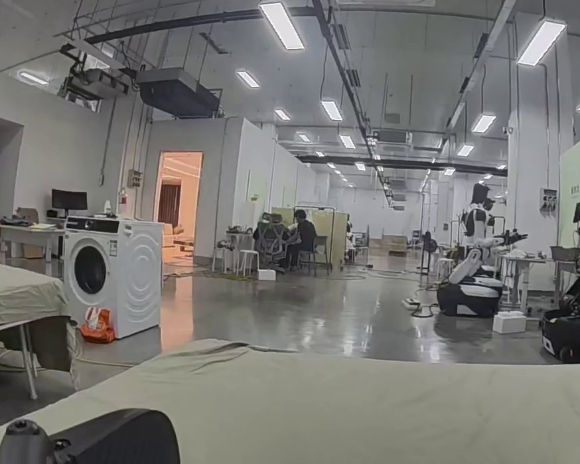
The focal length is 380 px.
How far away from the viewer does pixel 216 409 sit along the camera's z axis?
2.483 feet

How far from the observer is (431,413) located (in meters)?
0.731

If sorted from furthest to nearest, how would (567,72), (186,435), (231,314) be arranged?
(567,72), (231,314), (186,435)

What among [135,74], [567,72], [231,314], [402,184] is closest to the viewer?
[231,314]

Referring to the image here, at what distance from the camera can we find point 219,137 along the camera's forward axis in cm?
786.5

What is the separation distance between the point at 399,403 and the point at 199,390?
475 millimetres

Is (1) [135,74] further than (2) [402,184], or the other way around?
(2) [402,184]

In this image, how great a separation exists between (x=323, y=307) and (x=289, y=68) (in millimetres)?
6102

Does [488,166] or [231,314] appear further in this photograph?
[488,166]

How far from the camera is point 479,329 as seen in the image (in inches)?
131.56

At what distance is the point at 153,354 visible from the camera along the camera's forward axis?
7.833 ft

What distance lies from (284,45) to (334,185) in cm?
412.8

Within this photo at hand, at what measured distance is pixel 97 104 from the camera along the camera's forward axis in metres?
7.537

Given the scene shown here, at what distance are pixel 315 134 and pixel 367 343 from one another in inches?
265.29

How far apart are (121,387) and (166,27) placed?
5687 millimetres

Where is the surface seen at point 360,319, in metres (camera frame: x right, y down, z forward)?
(0.722, 0.927, 3.860)

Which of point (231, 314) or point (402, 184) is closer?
point (231, 314)

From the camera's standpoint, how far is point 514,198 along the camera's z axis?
5.654 m

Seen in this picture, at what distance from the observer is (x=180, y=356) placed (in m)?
1.085

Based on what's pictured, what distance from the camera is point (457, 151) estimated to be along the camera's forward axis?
8065 millimetres

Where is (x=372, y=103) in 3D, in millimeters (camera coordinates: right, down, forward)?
(1980, -3281, 9045)

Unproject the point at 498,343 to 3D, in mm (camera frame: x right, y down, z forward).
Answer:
(1758, 993, 2818)

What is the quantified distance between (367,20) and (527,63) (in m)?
3.732
